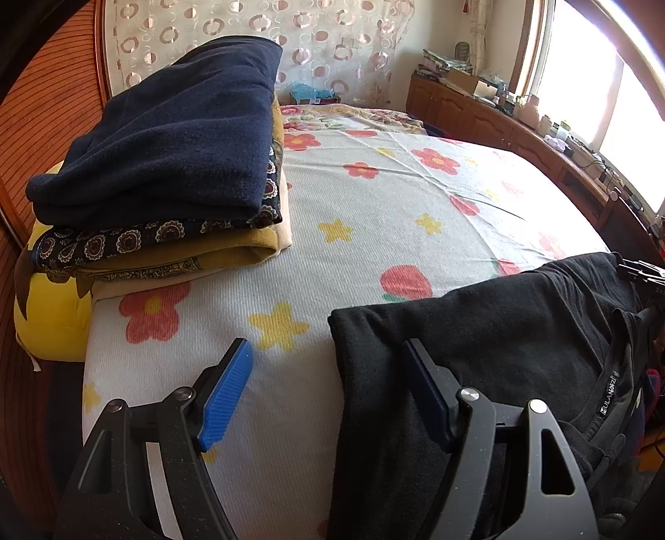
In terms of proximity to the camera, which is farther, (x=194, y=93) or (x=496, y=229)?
(x=496, y=229)

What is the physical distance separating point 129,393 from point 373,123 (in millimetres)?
1283

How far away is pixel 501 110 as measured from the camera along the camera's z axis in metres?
1.11

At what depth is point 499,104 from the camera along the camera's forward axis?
1.15 m

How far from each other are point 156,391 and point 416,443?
0.13 meters

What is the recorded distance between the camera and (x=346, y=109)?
44.42 inches

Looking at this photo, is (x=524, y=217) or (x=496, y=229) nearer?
(x=496, y=229)

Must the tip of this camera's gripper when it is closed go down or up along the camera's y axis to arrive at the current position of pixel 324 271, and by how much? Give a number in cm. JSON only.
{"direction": "up", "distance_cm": 4.0}

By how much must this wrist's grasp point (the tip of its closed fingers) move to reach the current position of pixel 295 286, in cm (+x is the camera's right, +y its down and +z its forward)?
(-1.8, -3.1, 1.7)

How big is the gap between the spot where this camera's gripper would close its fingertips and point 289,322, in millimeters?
23

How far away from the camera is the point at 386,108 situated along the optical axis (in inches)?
70.29

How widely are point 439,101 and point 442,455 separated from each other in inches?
82.84

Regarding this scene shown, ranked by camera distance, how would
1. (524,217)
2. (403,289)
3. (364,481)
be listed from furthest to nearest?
(524,217) → (403,289) → (364,481)

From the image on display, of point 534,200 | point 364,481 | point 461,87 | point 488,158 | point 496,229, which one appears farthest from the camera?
point 461,87

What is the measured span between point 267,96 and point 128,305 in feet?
0.55

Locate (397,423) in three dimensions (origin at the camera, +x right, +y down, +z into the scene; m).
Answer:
(0.031, 0.063, 0.096)

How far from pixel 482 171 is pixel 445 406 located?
0.34m

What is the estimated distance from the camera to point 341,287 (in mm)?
149

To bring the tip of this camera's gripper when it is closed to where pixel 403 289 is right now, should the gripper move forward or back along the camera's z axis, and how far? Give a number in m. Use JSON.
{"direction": "forward", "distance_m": 0.021}

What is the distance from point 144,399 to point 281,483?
82mm

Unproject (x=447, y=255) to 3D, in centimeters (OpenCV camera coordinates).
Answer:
(8.9, -1.7, 17.4)

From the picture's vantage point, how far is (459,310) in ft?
0.43

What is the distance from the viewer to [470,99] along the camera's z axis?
117.4cm

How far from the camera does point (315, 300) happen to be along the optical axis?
0.14 meters

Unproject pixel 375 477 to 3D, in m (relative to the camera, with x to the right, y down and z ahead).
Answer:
(0.020, 0.082, 0.082)

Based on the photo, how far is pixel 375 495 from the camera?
7.6cm

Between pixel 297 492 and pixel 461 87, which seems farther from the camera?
pixel 461 87
